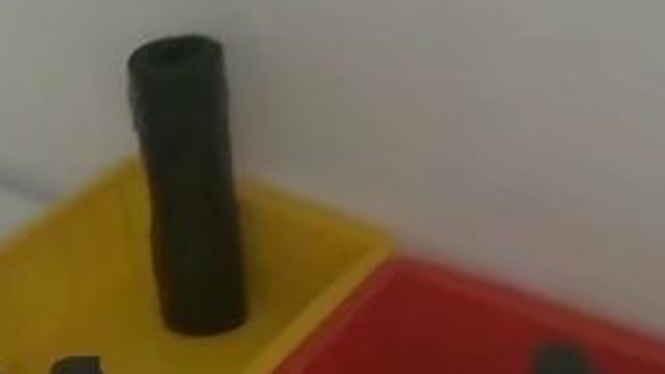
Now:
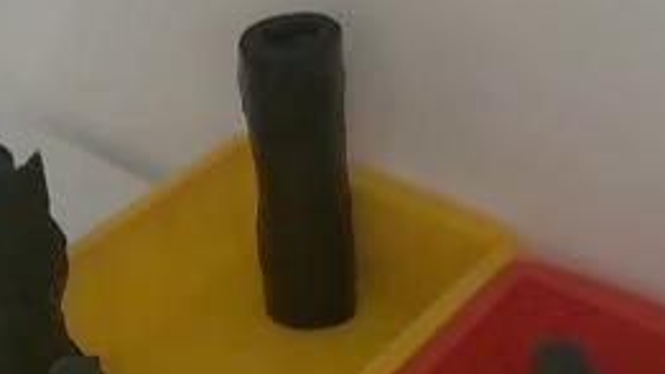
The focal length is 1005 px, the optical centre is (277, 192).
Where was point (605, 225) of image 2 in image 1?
[467, 221]
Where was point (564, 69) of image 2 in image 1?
[424, 80]
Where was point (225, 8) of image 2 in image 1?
[113, 32]
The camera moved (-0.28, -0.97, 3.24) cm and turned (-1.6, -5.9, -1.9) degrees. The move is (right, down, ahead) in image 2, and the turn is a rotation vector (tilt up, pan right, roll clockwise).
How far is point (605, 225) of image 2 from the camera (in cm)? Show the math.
Match in image 1: (467, 221)
Lens distortion: small
With the camera's turn undone = (467, 221) rotated by (1.6, 5.9, 1.9) degrees = (576, 201)
Parallax in x = 576 - 605 = -29 px
Pixels from centre = 576 - 277 = 299 px
Depth = (focal length * move right - pixels from centre * move ahead) / parallax = (1005 * (-0.28) - 299 * 3.24) / (-29) = (-281.4 - 968.76) / (-29) = -1250.16 / (-29) = 43.1 cm
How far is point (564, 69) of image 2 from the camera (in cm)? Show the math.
Match in image 1: (424, 80)
Lens distortion: small
With the camera's turn undone = (424, 80) rotated by (1.6, 5.9, 1.9) degrees = (537, 56)
Parallax in x = 537 - 564 = -27 px
Pixels from centre = 537 - 277 = 260 px
Depth = (focal length * move right - pixels from centre * move ahead) / parallax = (1005 * (-0.28) - 260 * 3.24) / (-27) = (-281.4 - 842.4) / (-27) = -1123.8 / (-27) = 41.6 cm
